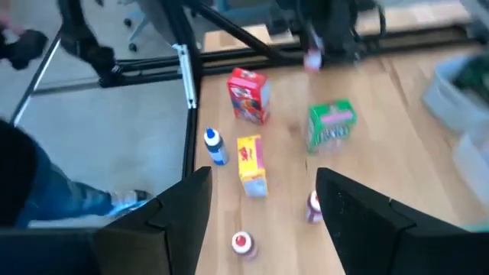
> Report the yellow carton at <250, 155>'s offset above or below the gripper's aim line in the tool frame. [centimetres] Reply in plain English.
In the tool frame, the vertical correction needed to align with the yellow carton at <250, 155> is 11.2 cm down.
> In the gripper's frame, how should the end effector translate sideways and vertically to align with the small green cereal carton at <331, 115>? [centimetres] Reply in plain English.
In the gripper frame, pointing the fingers straight at the small green cereal carton at <331, 115> calls for a shift of 13.9 cm to the right and 5.9 cm down.
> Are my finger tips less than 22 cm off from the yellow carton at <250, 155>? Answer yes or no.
no
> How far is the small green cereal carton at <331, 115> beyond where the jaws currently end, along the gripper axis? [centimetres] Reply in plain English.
Projected onto the approach axis, the distance from the fingertips to the small green cereal carton at <331, 115> comes to 30.8 cm.
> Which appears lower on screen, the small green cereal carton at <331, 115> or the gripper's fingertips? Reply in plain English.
In the camera image, the gripper's fingertips appear lower than the small green cereal carton at <331, 115>.
